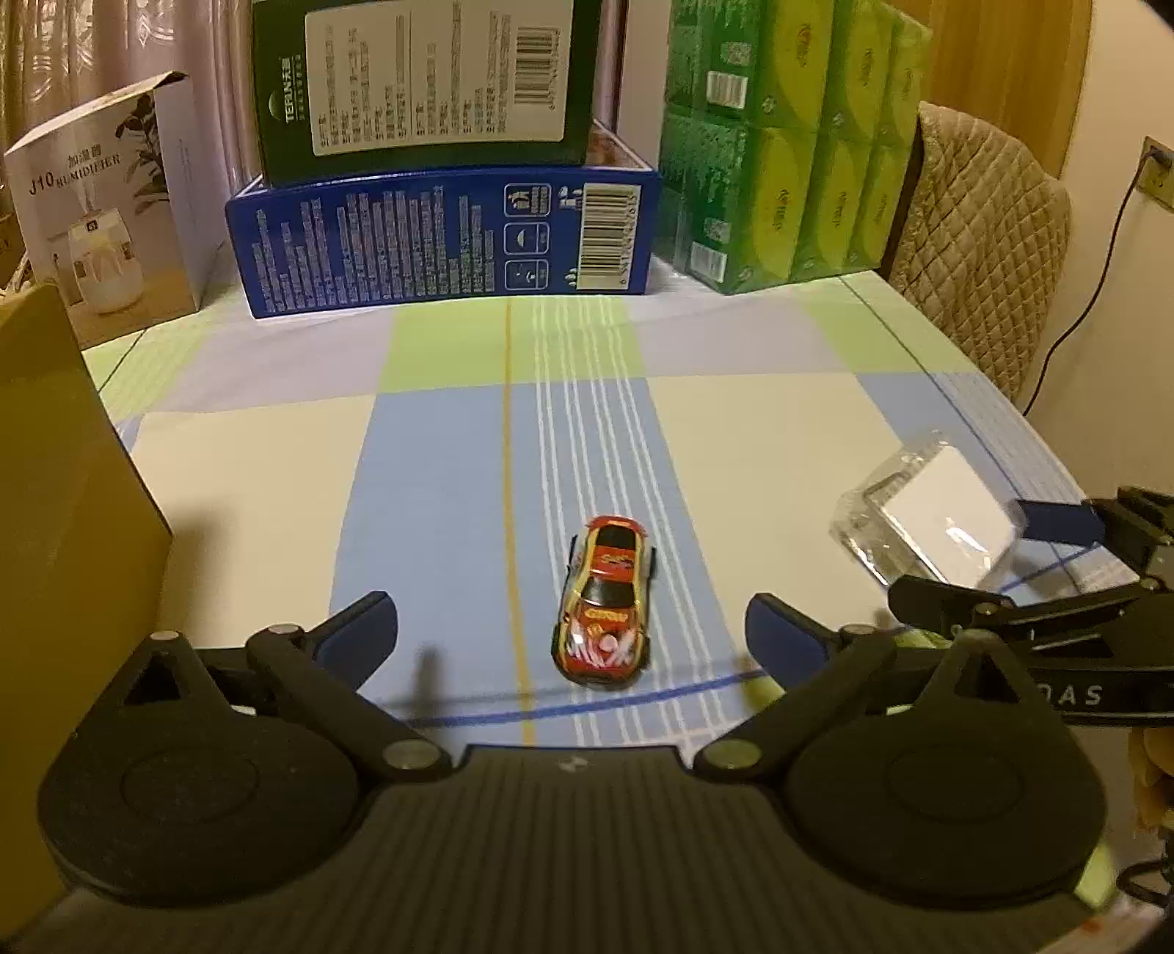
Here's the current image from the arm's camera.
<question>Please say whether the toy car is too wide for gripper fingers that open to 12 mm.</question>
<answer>yep</answer>
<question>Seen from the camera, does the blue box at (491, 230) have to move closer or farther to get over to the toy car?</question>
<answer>closer</answer>
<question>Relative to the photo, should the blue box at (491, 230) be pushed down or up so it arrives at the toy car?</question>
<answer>down</answer>
